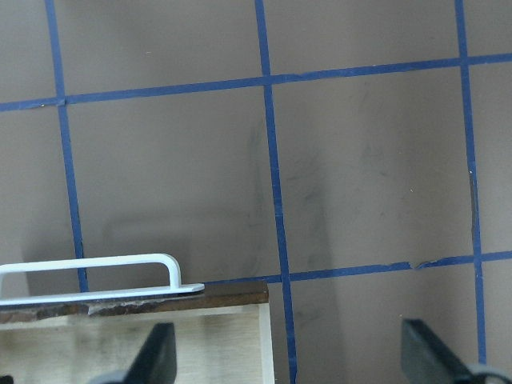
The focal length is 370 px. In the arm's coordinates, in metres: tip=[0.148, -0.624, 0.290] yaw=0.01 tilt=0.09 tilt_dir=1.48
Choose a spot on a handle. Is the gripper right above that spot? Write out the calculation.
Handle: pixel (174, 287)
Spot straight below the gripper: (266, 239)
Error right in the image: about -0.083 m
Error up in the image: about -0.023 m
Image right, in the arm's axes = (cos(yaw), sin(yaw)) = (cos(0.01), sin(0.01)) = (1.000, 0.010)
Image up, in the arm's axes = (-sin(yaw), cos(yaw)) = (-0.010, 1.000)
Move = error right * image right + error up * image up = -0.083 * (1.000, 0.010) + (-0.023) * (-0.010, 1.000) = (-0.083, -0.024) m
Target = tip + move = (0.148, -0.624) + (-0.083, -0.024) = (0.065, -0.648) m
Distance to move = sqrt((-0.083)^2 + (-0.024)^2) = 0.086 m
Lined up (within 0.02 m)? 0.086 >= 0.02, so no
